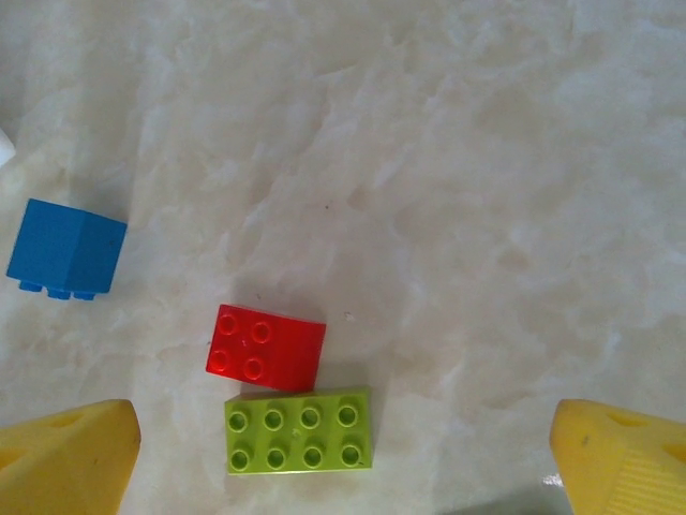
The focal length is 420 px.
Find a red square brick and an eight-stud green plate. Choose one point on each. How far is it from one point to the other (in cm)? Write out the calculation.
Red square brick: at (265, 349), depth ≈ 18.5 cm
Eight-stud green plate: at (298, 432), depth ≈ 18.0 cm
Difference in the image plane ≈ 3.8 cm
Depth difference = 18.5 - 18.0 = 0.5 cm
Straight-line distance = √(difference in the image plane² + depth difference²) = √(3.8² + 0.5²) = 3.8 cm
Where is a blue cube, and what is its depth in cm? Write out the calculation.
Position in the image: (65, 249)
Opposite edges: (53, 297), (78, 209)
Size in the image = √((78 - 53)² + (297 - 209)²) = 91 px
True size ≈ 4.3 cm
Distance = focal length · true size / size in the image = 420 · 4.3 / 91 = 19.8 cm
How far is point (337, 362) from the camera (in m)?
0.202
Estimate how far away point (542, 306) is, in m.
0.193
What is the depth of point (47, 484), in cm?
6.7
